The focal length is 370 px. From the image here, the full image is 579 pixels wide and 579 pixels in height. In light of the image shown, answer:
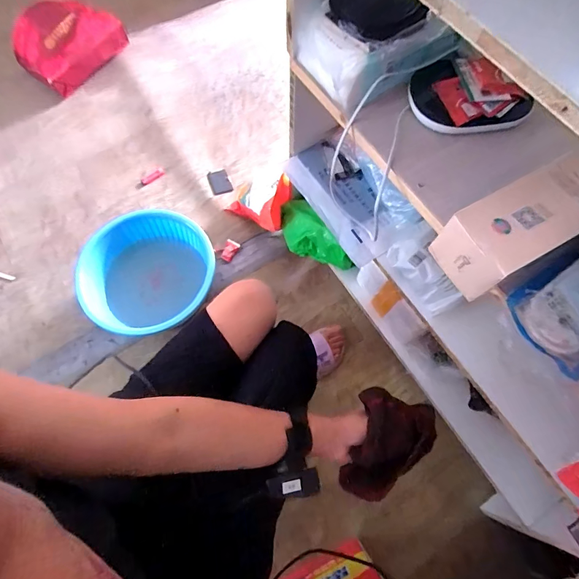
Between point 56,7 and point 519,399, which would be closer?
point 519,399

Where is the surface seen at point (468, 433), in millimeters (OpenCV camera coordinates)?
(389, 315, 815)

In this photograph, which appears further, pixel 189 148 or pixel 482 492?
pixel 189 148

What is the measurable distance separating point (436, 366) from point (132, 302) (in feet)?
2.766

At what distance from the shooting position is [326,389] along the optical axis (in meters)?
0.999

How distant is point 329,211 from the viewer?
2.317 ft

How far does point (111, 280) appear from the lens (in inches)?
43.28

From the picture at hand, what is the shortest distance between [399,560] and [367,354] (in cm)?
47.9

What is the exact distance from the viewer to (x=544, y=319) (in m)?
0.383

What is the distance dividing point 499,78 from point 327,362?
70.9 cm

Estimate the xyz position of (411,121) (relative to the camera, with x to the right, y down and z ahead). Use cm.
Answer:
(16.7, -23.0, 51.4)

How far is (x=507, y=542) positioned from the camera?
0.900 meters

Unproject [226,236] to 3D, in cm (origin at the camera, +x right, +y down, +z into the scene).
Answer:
(-19.6, -16.5, 115.7)

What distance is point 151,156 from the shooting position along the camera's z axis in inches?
49.77

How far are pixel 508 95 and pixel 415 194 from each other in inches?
6.94

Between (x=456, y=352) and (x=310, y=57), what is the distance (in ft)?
1.641

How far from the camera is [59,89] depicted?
1250 millimetres

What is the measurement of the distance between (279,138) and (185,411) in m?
1.113

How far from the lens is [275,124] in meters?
1.306

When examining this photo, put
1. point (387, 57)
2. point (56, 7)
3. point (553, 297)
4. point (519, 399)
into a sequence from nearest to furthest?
1. point (553, 297)
2. point (387, 57)
3. point (519, 399)
4. point (56, 7)

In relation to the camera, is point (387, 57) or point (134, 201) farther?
point (134, 201)

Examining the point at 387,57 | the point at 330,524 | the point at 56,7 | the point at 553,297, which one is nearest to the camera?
the point at 553,297

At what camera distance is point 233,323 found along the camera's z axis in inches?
20.49
